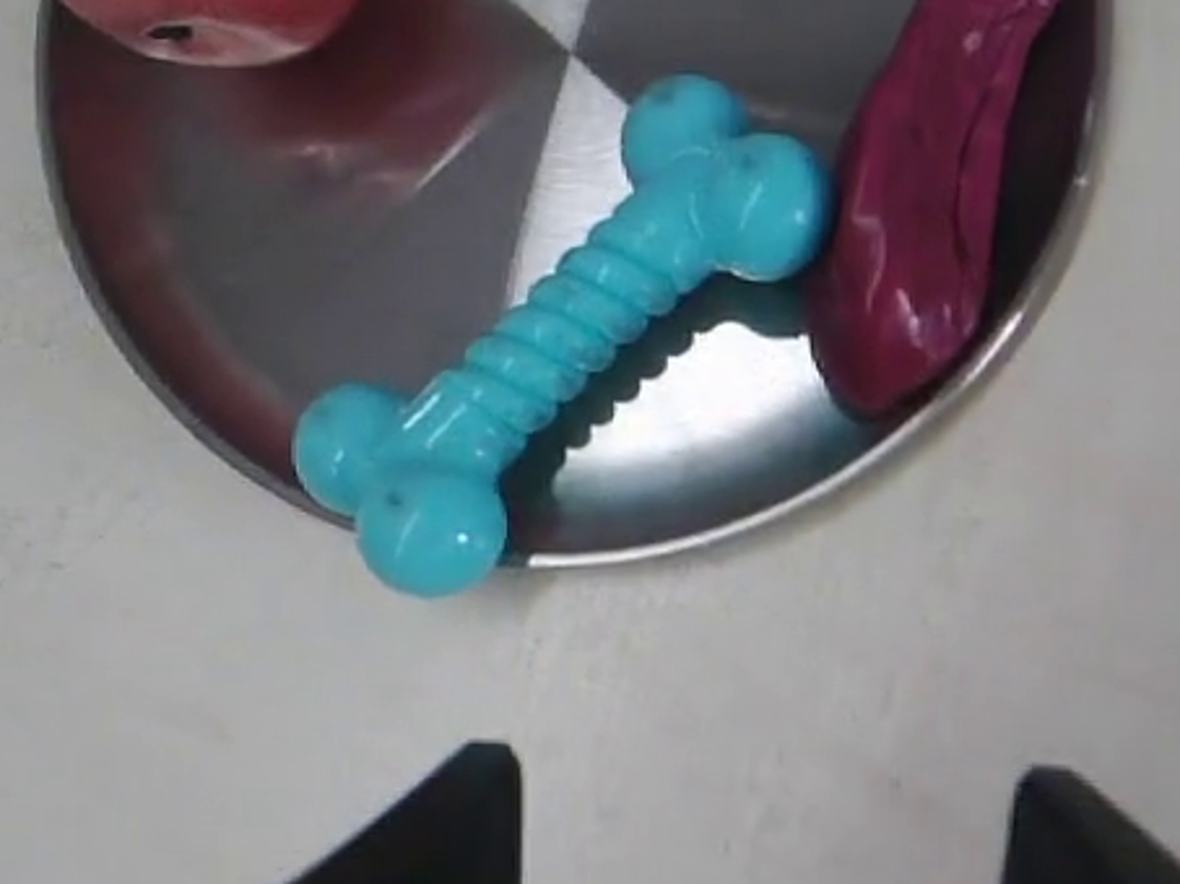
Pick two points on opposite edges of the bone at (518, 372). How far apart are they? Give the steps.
Physical size ≈ 12.4 cm
Endpoints: (358, 529), (763, 133)
Apparent size = √((763 - 358)² + (529 - 133)²) = 566 px
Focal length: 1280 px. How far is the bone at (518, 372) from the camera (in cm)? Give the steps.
Depth = focal length · physical size / apparent size = 1280 · 12.4 / 566 = 28.0 cm
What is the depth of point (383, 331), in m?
0.32
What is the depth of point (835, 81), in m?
0.32
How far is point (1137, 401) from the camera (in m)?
0.31
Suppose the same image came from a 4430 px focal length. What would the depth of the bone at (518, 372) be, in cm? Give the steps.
Depth = focal length · physical size / apparent size = 4430 · 12.4 / 566 = 97.1 cm
